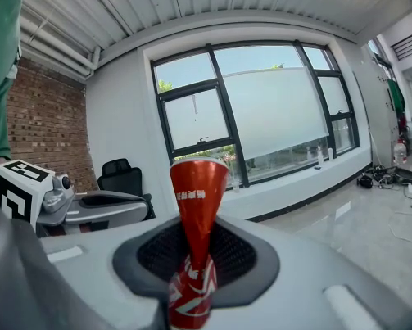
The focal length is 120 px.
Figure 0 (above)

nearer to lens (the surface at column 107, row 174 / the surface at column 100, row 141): The surface at column 107, row 174.
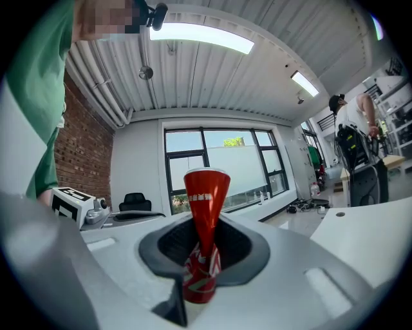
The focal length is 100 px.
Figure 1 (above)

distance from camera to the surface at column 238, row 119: 2.45 m.
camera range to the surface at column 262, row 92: 1.78 m.
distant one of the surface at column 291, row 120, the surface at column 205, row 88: The surface at column 291, row 120.
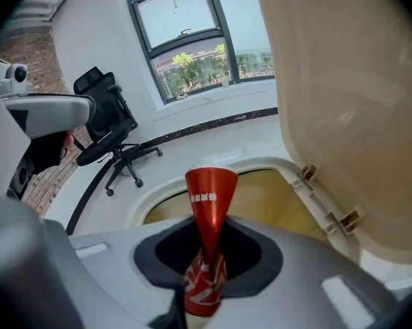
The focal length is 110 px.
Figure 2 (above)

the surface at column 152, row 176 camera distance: 0.88 m.
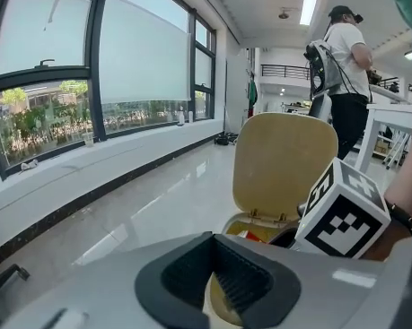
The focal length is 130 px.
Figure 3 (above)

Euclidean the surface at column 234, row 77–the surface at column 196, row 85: 0.92 m.
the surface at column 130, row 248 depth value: 0.59 m.
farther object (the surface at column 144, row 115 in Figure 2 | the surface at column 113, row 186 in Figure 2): The surface at column 144, row 115 in Figure 2.
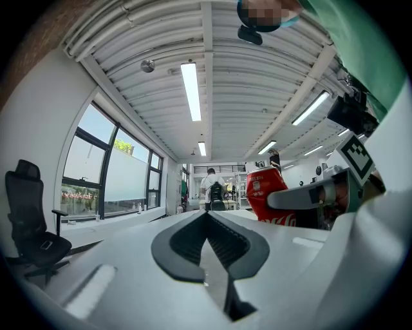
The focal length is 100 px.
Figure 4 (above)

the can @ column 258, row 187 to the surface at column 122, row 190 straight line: 2.95 m.
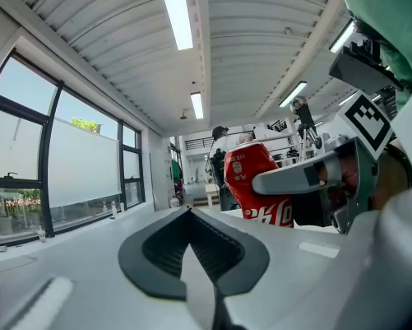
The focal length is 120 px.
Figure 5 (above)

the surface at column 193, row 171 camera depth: 6.04 m.
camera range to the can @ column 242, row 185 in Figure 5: 0.16 m.
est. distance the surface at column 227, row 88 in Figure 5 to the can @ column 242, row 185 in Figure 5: 3.09 m.
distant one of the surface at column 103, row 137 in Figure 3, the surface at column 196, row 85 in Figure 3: The surface at column 196, row 85 in Figure 3.
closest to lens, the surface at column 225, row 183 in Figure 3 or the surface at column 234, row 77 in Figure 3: The surface at column 225, row 183 in Figure 3.
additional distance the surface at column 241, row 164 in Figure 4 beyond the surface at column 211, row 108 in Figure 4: 4.00 m.
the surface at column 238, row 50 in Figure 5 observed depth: 1.56 m.
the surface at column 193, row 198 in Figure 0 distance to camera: 0.09 m.
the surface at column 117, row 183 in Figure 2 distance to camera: 0.94 m.
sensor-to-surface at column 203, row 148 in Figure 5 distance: 5.81 m.
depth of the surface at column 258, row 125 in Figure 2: 1.01 m.
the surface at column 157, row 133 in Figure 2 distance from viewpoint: 1.25 m.
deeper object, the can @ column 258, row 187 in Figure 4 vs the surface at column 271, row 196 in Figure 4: The can @ column 258, row 187 in Figure 4.
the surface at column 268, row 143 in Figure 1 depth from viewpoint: 2.99 m.
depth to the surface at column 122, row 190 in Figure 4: 2.02 m.
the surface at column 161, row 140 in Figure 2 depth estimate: 1.31 m.
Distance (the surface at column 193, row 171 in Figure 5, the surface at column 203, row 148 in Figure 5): 1.18 m.
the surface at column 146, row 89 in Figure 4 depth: 1.48 m.
